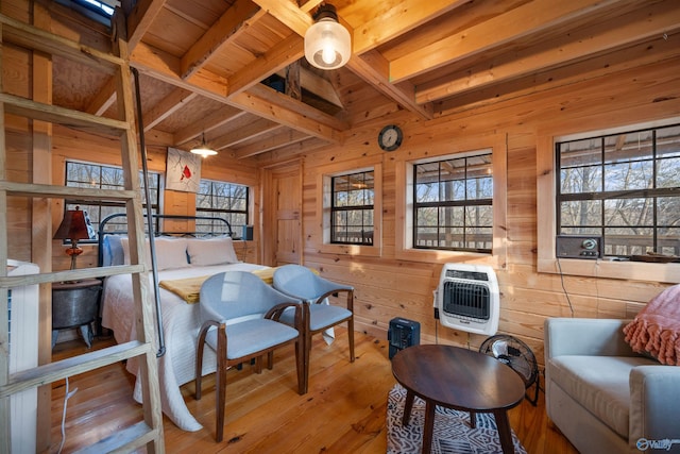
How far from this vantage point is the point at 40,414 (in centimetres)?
146

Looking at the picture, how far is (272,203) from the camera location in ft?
15.6

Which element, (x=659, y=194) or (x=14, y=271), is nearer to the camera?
(x=14, y=271)

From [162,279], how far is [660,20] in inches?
155

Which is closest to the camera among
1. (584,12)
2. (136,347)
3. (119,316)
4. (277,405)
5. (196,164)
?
(136,347)

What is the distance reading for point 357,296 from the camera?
133 inches

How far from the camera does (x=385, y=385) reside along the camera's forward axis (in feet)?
7.16

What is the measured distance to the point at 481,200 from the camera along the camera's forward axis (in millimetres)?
2656

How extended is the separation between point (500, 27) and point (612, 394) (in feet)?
6.60

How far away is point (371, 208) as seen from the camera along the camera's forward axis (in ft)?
11.4

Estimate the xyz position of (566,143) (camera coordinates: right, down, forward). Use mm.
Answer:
(1854, -686, 2305)

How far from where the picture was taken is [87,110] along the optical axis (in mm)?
2875

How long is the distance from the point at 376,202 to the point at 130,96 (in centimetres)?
238

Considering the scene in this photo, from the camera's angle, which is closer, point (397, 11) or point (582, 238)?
point (397, 11)

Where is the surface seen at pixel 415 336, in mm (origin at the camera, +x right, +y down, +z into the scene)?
(674, 970, 2500)

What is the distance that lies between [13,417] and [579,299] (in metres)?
3.39

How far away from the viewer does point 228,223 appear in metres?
4.54

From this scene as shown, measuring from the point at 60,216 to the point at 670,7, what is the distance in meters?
4.96

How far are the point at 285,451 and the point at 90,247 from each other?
10.2ft

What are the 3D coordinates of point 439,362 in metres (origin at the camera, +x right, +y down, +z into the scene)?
(0.56, 0.77, 1.60)

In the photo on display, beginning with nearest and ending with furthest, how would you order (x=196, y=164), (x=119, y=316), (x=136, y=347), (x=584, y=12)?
(x=136, y=347), (x=584, y=12), (x=119, y=316), (x=196, y=164)

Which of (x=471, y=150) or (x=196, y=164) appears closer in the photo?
(x=471, y=150)

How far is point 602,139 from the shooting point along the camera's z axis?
7.20ft
